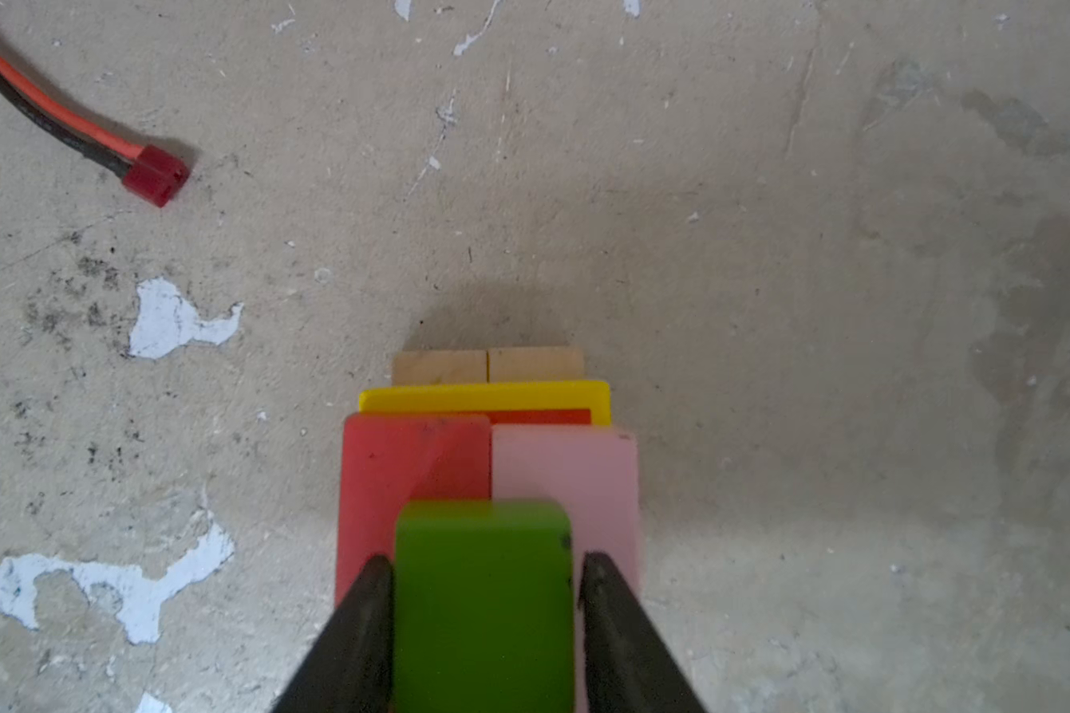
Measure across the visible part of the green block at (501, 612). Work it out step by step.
Actual size ≈ 2.9 cm
Opposite edges: (394, 612), (572, 612)
Size in the image = 572 - 394 = 178 px
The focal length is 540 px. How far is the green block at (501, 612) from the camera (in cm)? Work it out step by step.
Distance = focal length · actual size / size in the image = 540 · 2.9 / 178 = 8.8 cm
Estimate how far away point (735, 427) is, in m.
0.152
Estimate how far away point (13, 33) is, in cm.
16.1
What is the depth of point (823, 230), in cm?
16.1
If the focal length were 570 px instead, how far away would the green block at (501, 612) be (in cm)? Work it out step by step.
Distance = focal length · actual size / size in the image = 570 · 2.9 / 178 = 9.3 cm
